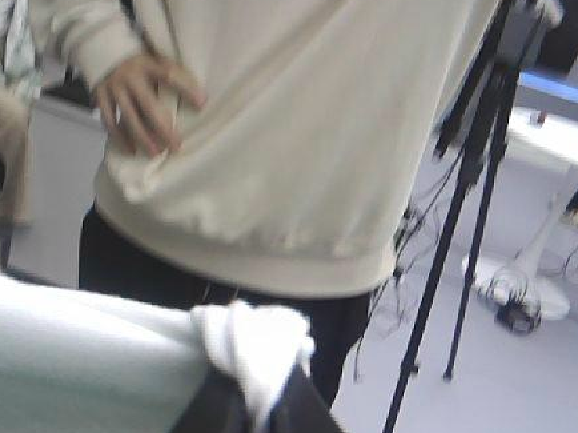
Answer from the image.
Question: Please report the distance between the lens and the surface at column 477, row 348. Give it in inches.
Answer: About 94.4 inches.

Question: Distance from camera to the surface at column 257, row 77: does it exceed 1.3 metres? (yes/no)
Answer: no

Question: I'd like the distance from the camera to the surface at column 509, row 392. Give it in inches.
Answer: The surface at column 509, row 392 sits about 87.0 inches away.

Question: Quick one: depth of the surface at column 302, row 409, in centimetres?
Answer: Close to 9.6 centimetres.

